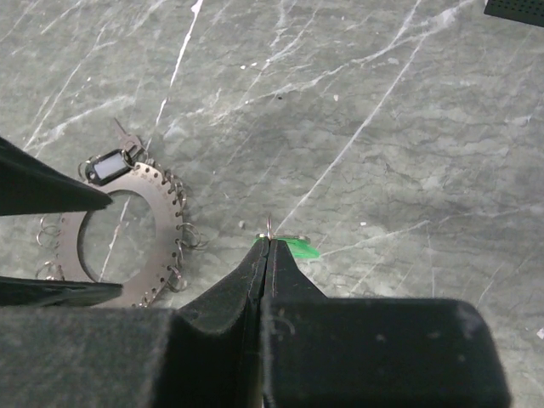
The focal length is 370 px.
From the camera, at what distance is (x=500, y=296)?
0.24 meters

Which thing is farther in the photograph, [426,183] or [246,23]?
[246,23]

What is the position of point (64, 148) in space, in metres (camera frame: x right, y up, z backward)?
(-0.212, 0.057, -0.382)

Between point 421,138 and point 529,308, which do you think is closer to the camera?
point 529,308

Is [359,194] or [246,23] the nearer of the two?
[359,194]

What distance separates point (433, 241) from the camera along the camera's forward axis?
0.857ft

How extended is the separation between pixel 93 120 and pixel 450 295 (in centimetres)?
36.2

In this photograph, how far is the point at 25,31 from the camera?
43.5cm

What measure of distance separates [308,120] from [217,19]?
0.15 metres

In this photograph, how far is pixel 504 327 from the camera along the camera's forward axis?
0.24 meters

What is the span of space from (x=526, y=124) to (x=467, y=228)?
3.45 inches

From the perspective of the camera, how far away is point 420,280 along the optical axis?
0.26m

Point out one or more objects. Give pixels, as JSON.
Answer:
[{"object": "keyring", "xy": [167, 223]}, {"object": "green-tagged key", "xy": [300, 248]}]

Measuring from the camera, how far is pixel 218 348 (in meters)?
0.05

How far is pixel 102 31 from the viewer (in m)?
0.40

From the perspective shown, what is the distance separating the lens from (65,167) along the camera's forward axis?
0.38 metres

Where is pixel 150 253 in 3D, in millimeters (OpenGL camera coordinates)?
(-107, -44, -328)

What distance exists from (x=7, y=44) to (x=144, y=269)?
1.101ft
